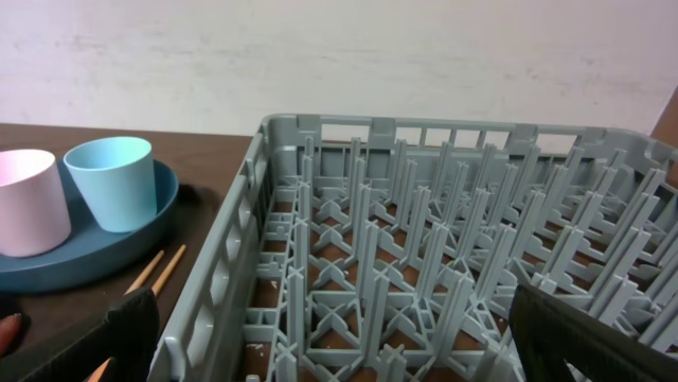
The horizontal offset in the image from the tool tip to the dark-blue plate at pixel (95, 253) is 198 mm left.
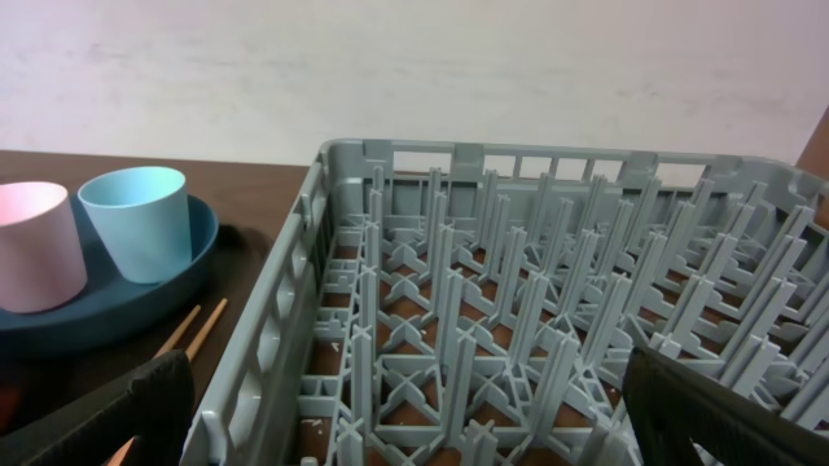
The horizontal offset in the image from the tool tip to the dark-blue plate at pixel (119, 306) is 196 mm left.
